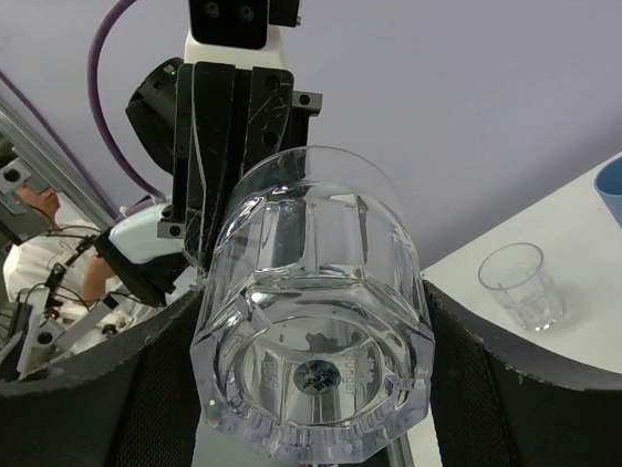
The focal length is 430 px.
closest to cam between the surface at [392, 327] and the surface at [1, 439]? Answer in JSON.
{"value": "surface at [1, 439]"}
closest to cam between the surface at [183, 163] and the surface at [41, 182]? Answer in JSON.
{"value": "surface at [183, 163]"}
closest to cam between the surface at [383, 232] and the surface at [608, 19]? Answer in JSON.
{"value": "surface at [383, 232]"}
